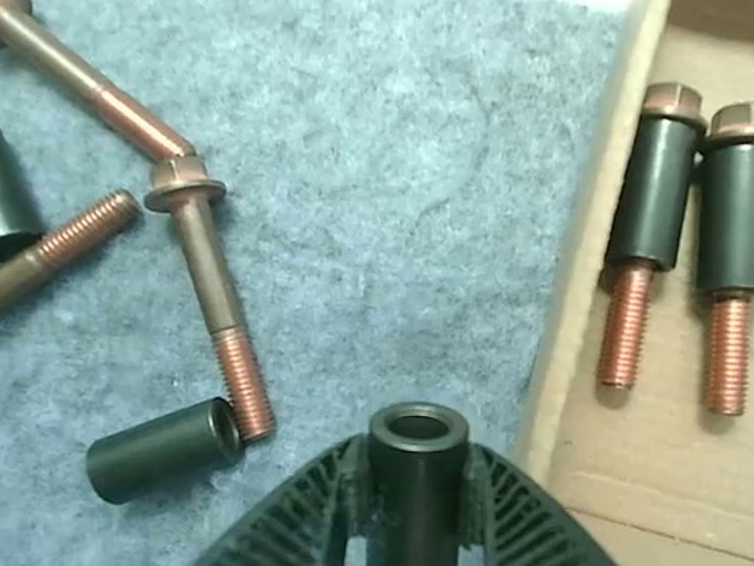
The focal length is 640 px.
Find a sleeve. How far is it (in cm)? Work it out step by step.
Position in the image: (415, 529)
Opposite edges: (372, 501), (462, 509)
Size in the image = √((462 − 372)² + (509 − 501)²) = 90 px
True size ≈ 1.6 cm
Distance from the camera = focal length × true size / size in the image = 640 × 1.6 / 90 = 11.4 cm
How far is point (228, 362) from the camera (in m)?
0.17
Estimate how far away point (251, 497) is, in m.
0.17
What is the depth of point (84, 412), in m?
0.18
